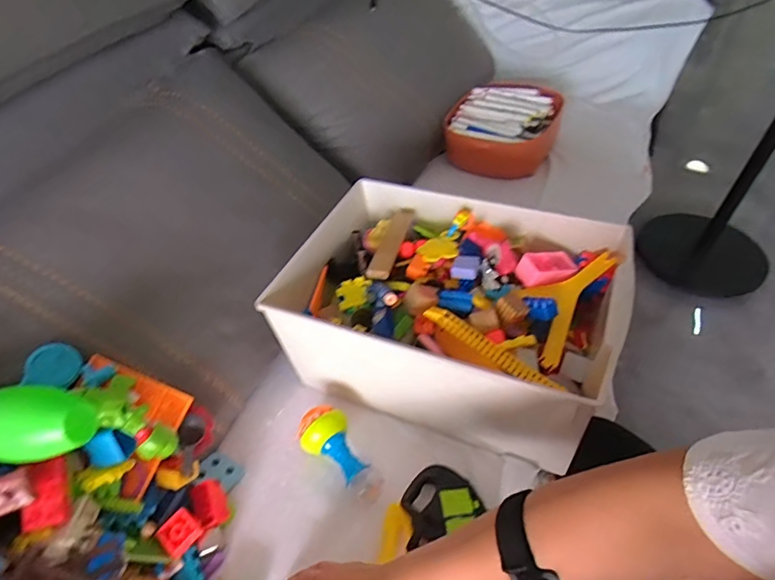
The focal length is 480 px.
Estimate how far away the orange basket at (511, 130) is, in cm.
108.7
